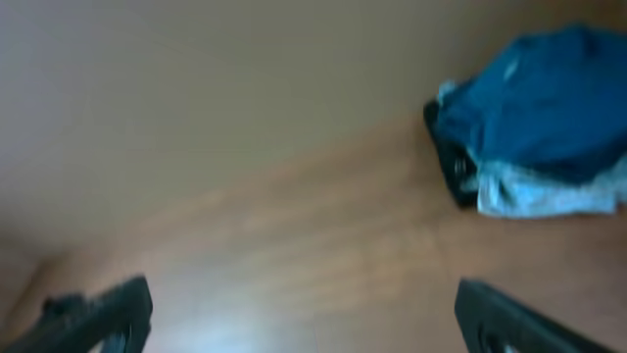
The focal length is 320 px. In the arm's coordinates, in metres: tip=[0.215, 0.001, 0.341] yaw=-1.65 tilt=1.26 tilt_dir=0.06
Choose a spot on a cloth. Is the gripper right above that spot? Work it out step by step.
Cloth: at (536, 116)
Spot straight below the gripper: below the picture
Offset right in the picture: about 0.194 m
Offset up in the picture: about 0.270 m
Picture right, in the arm's axes = (cos(yaw), sin(yaw)) = (cos(-1.65), sin(-1.65)) = (-0.079, -0.997)
Picture up, in the arm's axes = (-sin(yaw), cos(yaw)) = (0.997, -0.079)
Move = offset right * picture right + offset up * picture up = 0.194 * (-0.079, -0.997) + 0.270 * (0.997, -0.079) = (0.254, -0.215) m
Target = tip + move = (0.215, 0.001) + (0.254, -0.215) = (0.469, -0.214) m
Length of the move = sqrt(0.254^2 + (-0.215)^2) = 0.333 m
Lined up (within 0.02 m)? 0.333 >= 0.02, so no
